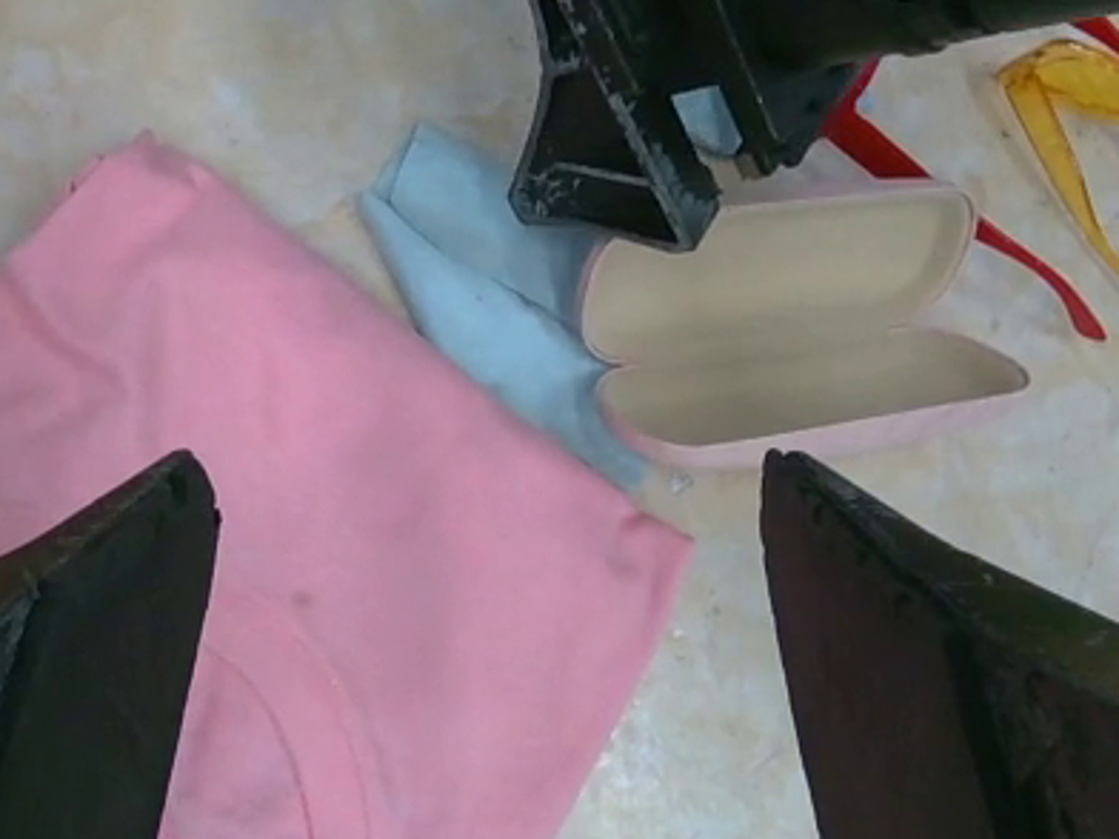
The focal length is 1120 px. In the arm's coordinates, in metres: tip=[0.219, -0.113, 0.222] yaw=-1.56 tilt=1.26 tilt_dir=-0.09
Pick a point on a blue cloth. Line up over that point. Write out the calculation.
Blue cloth: pixel (489, 286)
Where the gripper would land: (314, 636)
Gap right in the image ≈ 0.056 m
Gap up in the image ≈ 0.121 m
Image right, in the arm's axes = (cos(yaw), sin(yaw)) = (cos(-1.56), sin(-1.56)) = (0.011, -1.000)
Image up, in the arm's axes = (-sin(yaw), cos(yaw)) = (1.000, 0.011)
Move = gap right * image right + gap up * image up = 0.056 * (0.011, -1.000) + 0.121 * (1.000, 0.011) = (0.122, -0.055) m
Goal = tip + move = (0.219, -0.113) + (0.122, -0.055) = (0.341, -0.168) m
Length of the move = sqrt(0.122^2 + (-0.055)^2) = 0.134 m
Lined up before moving (within 0.02 m)? 0.134 >= 0.02, so no
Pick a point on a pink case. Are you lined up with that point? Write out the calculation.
Pink case: pixel (769, 338)
Where the gripper would land: (314, 636)
Gap right in the image ≈ 0.165 m
Gap up in the image ≈ 0.114 m
Image right, in the arm's axes = (cos(yaw), sin(yaw)) = (cos(-1.56), sin(-1.56)) = (0.011, -1.000)
Image up, in the arm's axes = (-sin(yaw), cos(yaw)) = (1.000, 0.011)
Move = gap right * image right + gap up * image up = 0.165 * (0.011, -1.000) + 0.114 * (1.000, 0.011) = (0.116, -0.164) m
Goal = tip + move = (0.219, -0.113) + (0.116, -0.164) = (0.335, -0.277) m
Length of the move = sqrt(0.116^2 + (-0.164)^2) = 0.201 m
Lined up (within 0.02 m)? 0.201 >= 0.02, so no
